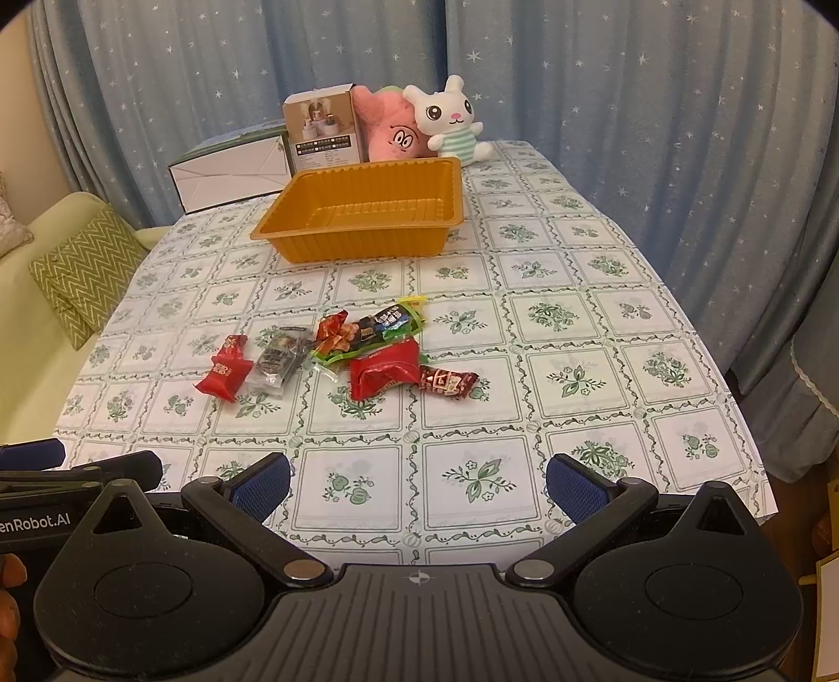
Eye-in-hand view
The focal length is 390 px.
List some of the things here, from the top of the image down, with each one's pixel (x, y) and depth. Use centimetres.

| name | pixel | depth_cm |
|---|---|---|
| white plush toy | [447, 116] | 60.5 |
| brown cardboard box | [323, 128] | 62.9 |
| pink plush toy | [391, 131] | 64.9 |
| white box | [240, 164] | 64.4 |
| orange plastic basket | [408, 208] | 57.2 |
| green snack bag | [398, 321] | 38.8 |
| red snack package | [329, 326] | 38.6 |
| red snack package | [233, 346] | 38.7 |
| clear plastic snack package | [286, 351] | 36.7 |
| red snack package | [392, 365] | 32.8 |
| red snack package | [226, 375] | 34.8 |
| red snack package | [446, 383] | 33.2 |

